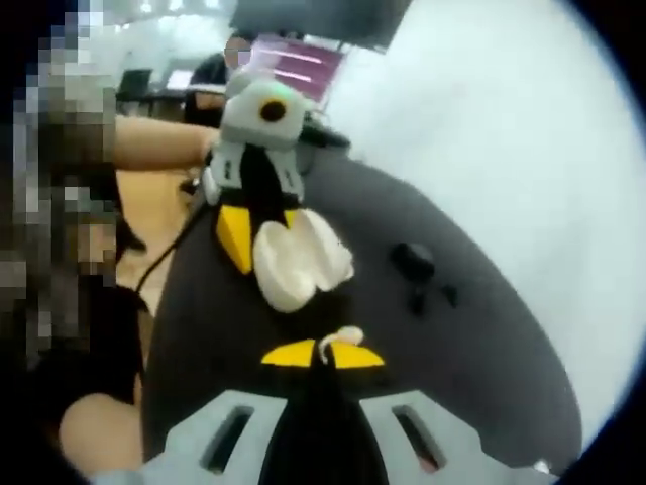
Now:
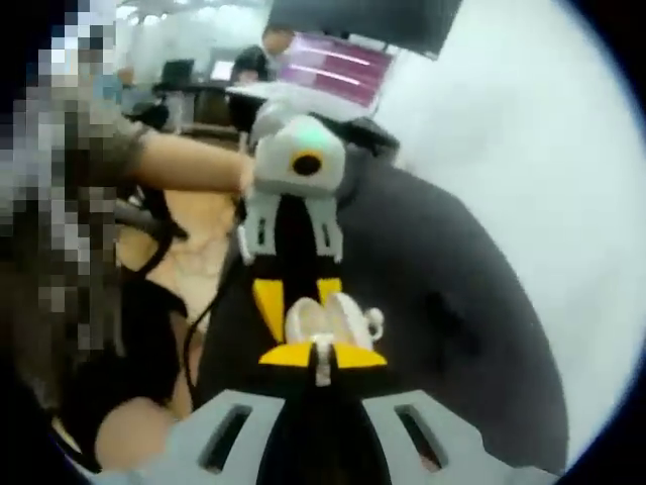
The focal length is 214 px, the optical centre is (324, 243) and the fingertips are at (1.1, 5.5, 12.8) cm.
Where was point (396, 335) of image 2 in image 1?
[368, 281]
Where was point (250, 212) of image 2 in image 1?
[214, 155]
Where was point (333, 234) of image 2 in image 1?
[295, 179]
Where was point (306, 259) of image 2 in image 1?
[270, 197]
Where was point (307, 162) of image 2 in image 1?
[273, 109]
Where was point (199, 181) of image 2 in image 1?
[163, 154]
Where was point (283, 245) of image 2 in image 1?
[248, 185]
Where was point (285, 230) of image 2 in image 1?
[249, 174]
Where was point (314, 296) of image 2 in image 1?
[281, 221]
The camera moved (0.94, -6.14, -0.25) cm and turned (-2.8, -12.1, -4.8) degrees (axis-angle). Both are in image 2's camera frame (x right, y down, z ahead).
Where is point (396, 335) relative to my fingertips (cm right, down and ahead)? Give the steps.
Same point in image 1: (368, 281)
Lens distortion: too large to triangulate
Depth ~ 19.1 cm
Right of the camera ~ 7.3 cm
Down from the camera ~ 9.2 cm
Offset = (right, down, depth) - fingertips = (7.3, 9.2, 19.1) - (1.1, 5.5, 12.8) = (6.2, 3.7, 6.3) cm
Would closing now pinch that exact spot? no
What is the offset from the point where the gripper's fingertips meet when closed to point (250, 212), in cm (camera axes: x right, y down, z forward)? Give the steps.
Same point in image 1: (214, 155)
Lens distortion: too large to triangulate
Depth ~ 16.9 cm
Right of the camera ~ -6.1 cm
Down from the camera ~ -2.6 cm
Offset = (right, down, depth) - fingertips = (-6.1, -2.6, 16.9) - (1.1, 5.5, 12.8) = (-7.2, -8.1, 4.1) cm
Would closing now pinch that exact spot? no
